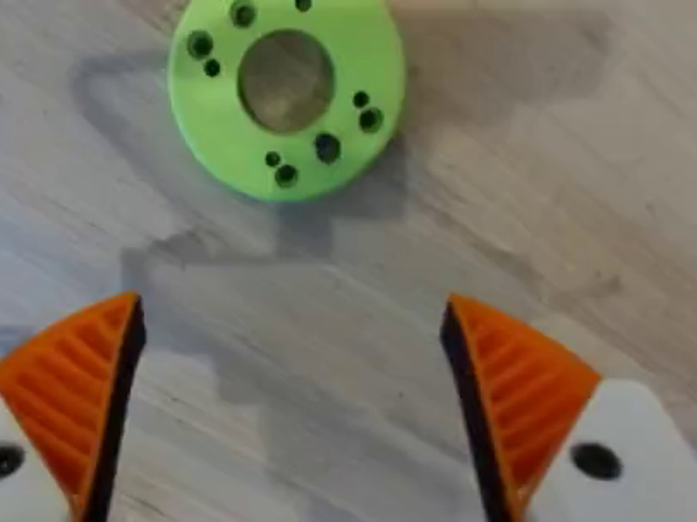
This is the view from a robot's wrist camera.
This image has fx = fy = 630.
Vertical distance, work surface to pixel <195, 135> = 0.019m
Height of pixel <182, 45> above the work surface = 0.020m
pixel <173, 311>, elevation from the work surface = 0.000m
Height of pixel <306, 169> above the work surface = 0.019m
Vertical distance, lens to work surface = 0.267m
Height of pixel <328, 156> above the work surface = 0.016m
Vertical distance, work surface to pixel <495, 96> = 0.000m
